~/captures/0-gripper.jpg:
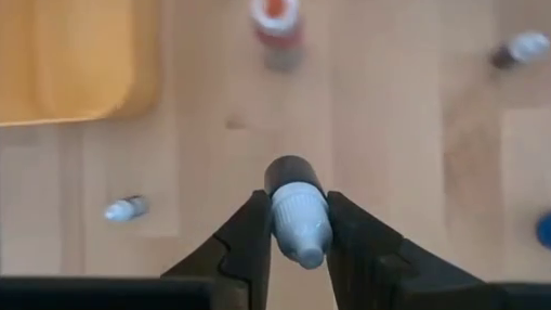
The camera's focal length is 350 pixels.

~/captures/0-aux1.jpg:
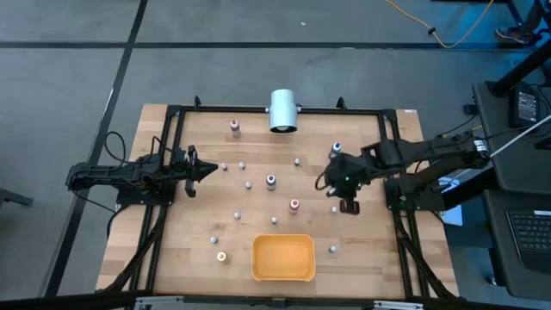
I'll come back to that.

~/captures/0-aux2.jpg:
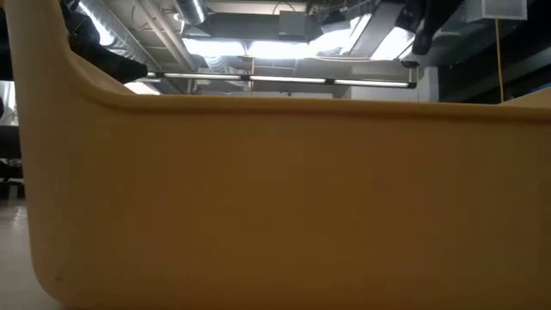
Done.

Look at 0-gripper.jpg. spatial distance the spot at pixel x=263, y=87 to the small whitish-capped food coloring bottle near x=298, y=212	233 mm
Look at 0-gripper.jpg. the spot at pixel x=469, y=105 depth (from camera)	301 mm
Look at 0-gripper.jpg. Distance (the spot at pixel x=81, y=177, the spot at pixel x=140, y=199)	63 mm
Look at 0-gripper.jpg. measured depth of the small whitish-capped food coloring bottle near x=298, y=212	93 mm
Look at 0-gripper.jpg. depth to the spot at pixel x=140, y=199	315 mm
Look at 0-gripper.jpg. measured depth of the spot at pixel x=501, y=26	301 mm
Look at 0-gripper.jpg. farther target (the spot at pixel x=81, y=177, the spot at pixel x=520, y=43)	the spot at pixel x=81, y=177
